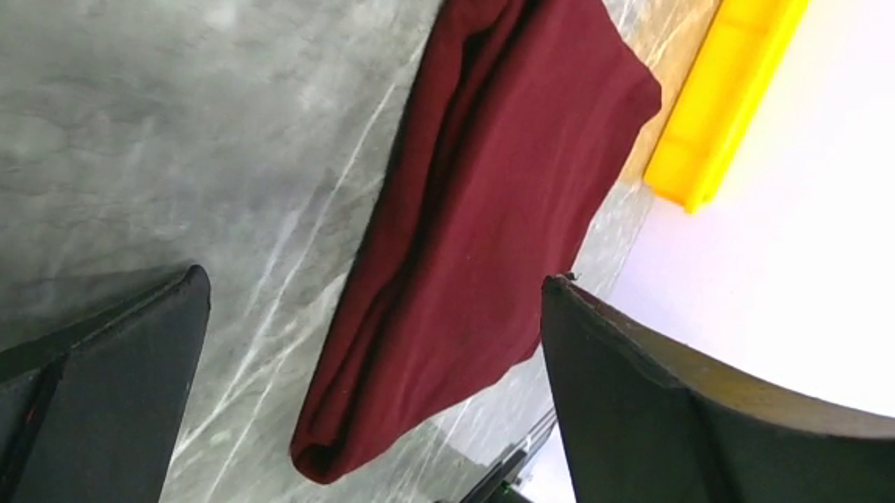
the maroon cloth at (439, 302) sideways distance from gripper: 2 cm to the right
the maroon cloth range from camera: 23 cm
